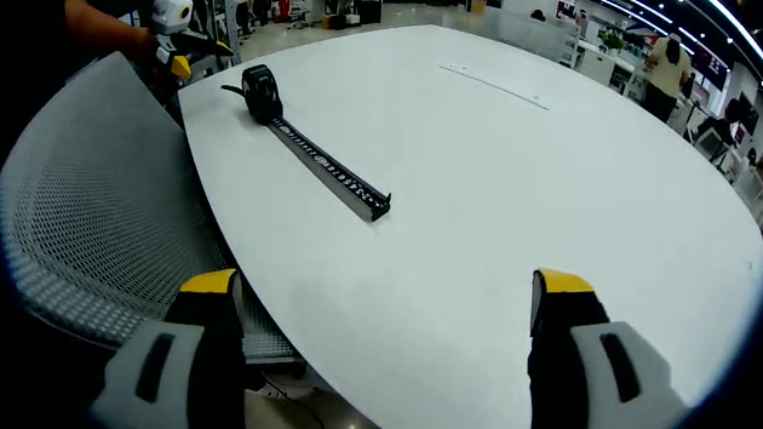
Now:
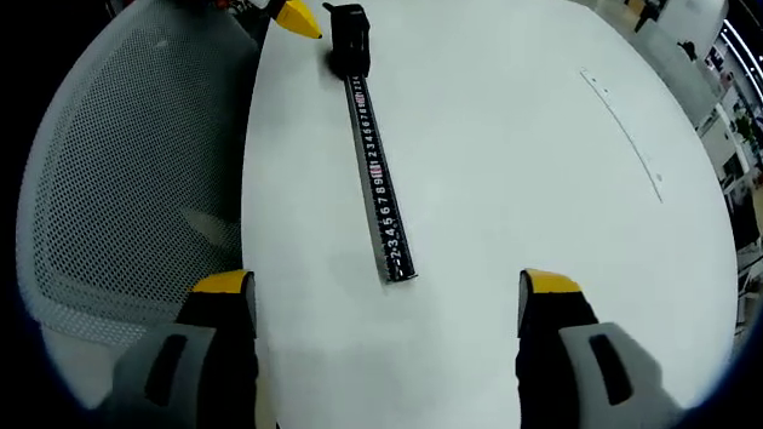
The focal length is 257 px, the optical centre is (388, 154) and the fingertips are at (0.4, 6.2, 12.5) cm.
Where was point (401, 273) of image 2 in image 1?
[378, 205]
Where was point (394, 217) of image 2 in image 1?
[350, 177]
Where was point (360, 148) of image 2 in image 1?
[302, 155]
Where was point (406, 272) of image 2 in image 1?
[381, 203]
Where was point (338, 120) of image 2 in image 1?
[274, 150]
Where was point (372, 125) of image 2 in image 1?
[303, 139]
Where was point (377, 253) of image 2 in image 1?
[354, 207]
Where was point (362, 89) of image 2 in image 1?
[283, 123]
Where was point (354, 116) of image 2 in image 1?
[286, 140]
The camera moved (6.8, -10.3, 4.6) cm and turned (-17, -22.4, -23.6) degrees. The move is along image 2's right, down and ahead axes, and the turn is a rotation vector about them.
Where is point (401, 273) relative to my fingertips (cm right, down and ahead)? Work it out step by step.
Match in image 1: (378, 205)
Lens distortion: too large to triangulate
Estimated depth ~ 18.7 cm
Right of the camera ~ 1.0 cm
Down from the camera ~ 9.4 cm
Offset = (right, down, depth) - fingertips = (1.0, 9.4, 18.7) - (0.4, 6.2, 12.5) = (0.6, 3.2, 6.2) cm
Is that point where the fingertips would close? no
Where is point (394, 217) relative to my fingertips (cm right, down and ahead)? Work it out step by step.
Match in image 1: (350, 177)
Lens distortion: small
Corrected for the turn = (350, 177) rotated by (17, 22.4, 23.6) degrees = (460, 104)
Parallax in y = 104 - 217 = -113 px
Pixels from centre = 104 - 154 = -50 px
Depth = (focal length * move down - pixels from centre * move ahead) / parallax = (257 * (-10.3) - (-50) * 4.6) / (-113) = (-2647.1 - (-230)) / (-113) = -2417.1 / (-113) = 21.4 cm
Right of the camera ~ 0.5 cm
Down from the camera ~ 5.4 cm
Offset = (right, down, depth) - fingertips = (0.5, 5.4, 21.4) - (0.4, 6.2, 12.5) = (0.1, -0.8, 8.9) cm
Is that point where the fingertips would close? no
